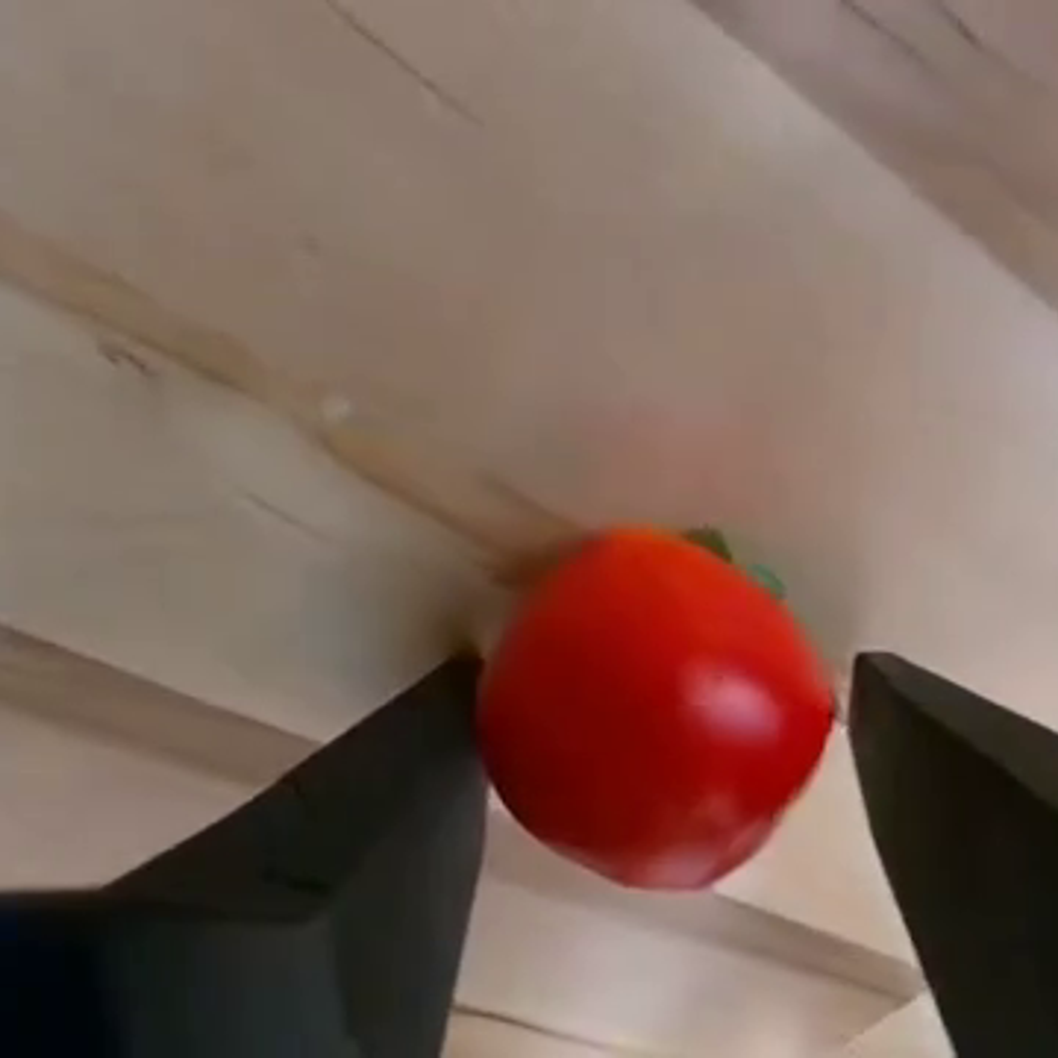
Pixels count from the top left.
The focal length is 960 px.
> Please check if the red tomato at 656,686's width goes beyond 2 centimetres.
yes
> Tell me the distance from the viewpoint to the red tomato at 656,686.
86 millimetres
